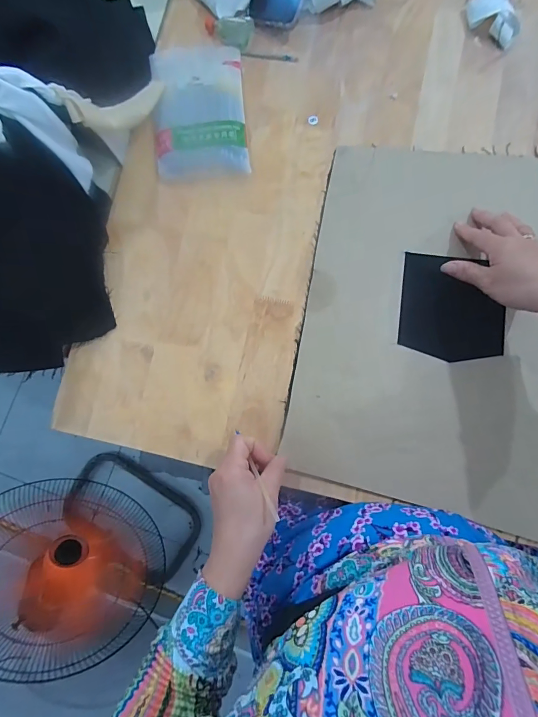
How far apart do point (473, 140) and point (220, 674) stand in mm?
621

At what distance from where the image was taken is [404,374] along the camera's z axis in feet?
1.334

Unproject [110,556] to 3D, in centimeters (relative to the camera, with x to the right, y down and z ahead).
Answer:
(-37.7, 47.1, 86.5)

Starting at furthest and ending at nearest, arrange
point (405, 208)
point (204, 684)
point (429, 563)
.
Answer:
point (405, 208) > point (204, 684) > point (429, 563)

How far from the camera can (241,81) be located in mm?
463

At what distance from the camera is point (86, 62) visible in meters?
0.453

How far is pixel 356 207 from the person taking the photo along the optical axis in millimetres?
442

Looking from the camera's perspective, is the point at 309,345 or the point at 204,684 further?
the point at 309,345

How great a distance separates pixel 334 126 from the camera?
18.04 inches

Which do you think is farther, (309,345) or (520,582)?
(309,345)

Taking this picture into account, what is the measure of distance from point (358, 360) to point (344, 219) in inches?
6.90

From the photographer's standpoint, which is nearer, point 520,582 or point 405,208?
point 520,582

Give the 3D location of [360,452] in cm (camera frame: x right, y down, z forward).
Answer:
(10.1, 10.4, 39.9)

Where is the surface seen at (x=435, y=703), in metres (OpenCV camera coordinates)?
(0.081, 0.167, 0.176)

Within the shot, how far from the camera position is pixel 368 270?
1.410 ft

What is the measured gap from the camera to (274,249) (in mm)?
443

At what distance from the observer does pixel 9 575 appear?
926 mm

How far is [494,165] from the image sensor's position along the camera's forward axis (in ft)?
1.443

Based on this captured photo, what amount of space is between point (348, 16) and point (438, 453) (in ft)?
1.840

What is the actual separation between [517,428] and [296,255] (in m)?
0.315

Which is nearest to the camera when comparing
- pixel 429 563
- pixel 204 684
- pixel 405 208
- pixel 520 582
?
pixel 520 582

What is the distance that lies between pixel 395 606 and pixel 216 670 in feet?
0.588

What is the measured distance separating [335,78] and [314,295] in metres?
0.289
